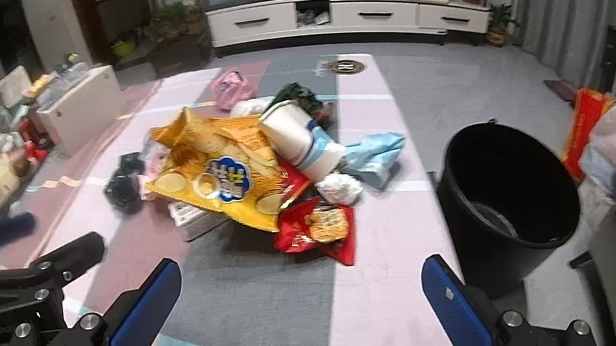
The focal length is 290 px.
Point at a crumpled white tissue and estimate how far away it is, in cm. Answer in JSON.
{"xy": [338, 187], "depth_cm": 28.7}
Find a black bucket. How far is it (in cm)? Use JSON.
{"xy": [508, 191], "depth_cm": 41.4}
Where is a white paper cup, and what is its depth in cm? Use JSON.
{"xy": [298, 140], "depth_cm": 27.7}
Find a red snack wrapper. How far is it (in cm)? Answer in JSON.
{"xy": [317, 231], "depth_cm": 26.5}
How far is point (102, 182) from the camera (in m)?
0.388
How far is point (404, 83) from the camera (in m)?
1.382
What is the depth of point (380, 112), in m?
0.438
